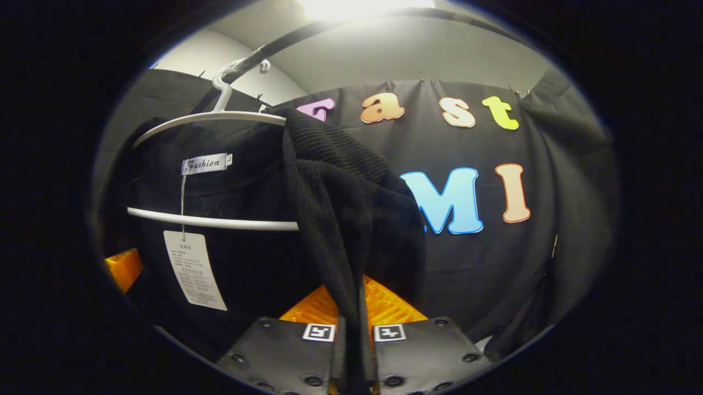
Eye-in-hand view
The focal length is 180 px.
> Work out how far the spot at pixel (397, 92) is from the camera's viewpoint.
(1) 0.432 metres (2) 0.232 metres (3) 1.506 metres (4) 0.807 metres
4
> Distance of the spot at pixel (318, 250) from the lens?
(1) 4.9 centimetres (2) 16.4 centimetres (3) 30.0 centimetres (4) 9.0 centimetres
4
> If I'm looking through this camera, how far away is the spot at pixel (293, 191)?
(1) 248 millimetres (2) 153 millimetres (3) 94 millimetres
3
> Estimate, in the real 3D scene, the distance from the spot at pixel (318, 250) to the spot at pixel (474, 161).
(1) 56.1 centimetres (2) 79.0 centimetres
2
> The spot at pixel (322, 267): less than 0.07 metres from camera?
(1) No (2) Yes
1
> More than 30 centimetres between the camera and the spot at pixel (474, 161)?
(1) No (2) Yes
2
